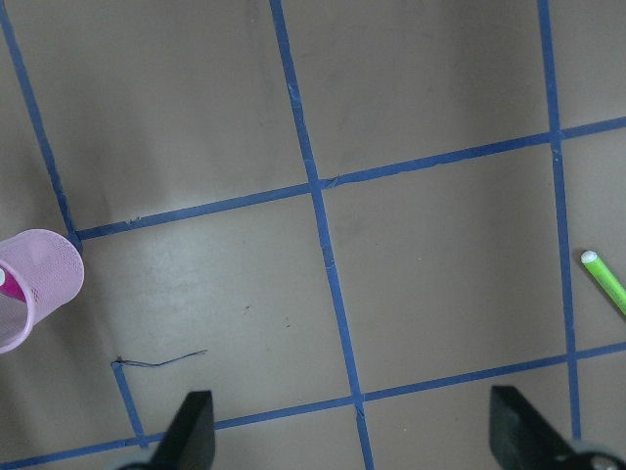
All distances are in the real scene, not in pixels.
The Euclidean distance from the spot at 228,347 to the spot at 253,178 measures 7.2in.
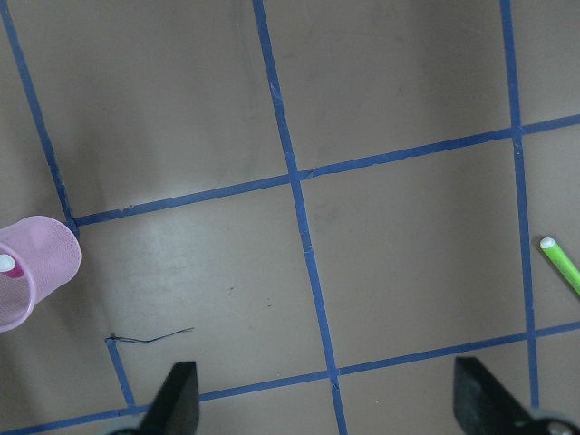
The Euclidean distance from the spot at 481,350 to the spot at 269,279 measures 10.5in.
